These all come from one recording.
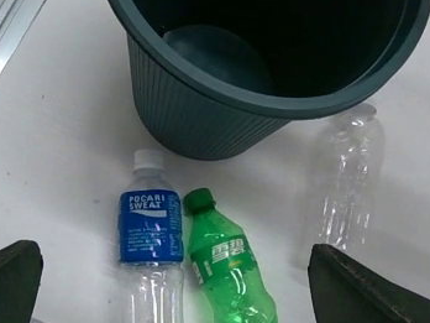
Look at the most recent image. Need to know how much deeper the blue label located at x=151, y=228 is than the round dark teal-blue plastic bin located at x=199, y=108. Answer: 8.8 centimetres behind.
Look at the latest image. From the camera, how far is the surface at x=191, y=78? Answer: Looks like 29.6 centimetres.
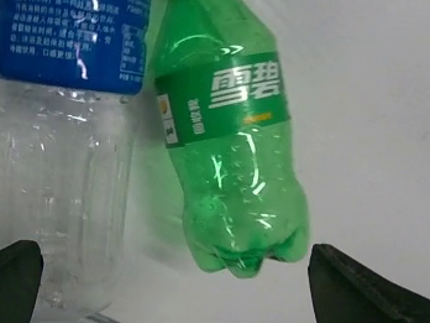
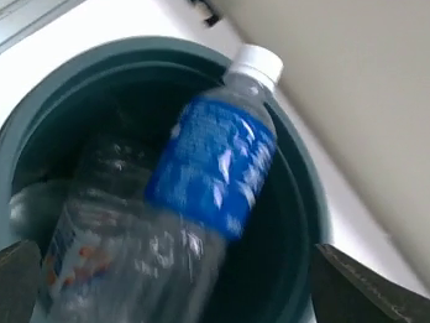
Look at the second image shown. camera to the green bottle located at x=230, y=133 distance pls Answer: 21.5 centimetres.
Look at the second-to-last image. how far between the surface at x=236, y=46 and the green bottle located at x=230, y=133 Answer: My estimate is 3.7 centimetres.
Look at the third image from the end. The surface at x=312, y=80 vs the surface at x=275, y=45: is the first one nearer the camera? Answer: yes
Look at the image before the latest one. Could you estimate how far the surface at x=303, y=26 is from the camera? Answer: 27.7 centimetres or so.
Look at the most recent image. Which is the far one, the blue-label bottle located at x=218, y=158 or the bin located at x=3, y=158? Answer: The blue-label bottle.
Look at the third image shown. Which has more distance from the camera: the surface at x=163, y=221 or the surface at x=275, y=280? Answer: The surface at x=275, y=280 lies farther out.
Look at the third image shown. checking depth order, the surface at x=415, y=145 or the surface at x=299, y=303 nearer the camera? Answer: The surface at x=299, y=303 is nearer.
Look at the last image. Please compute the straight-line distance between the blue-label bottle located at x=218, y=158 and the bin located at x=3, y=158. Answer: My estimate is 11.7 centimetres.
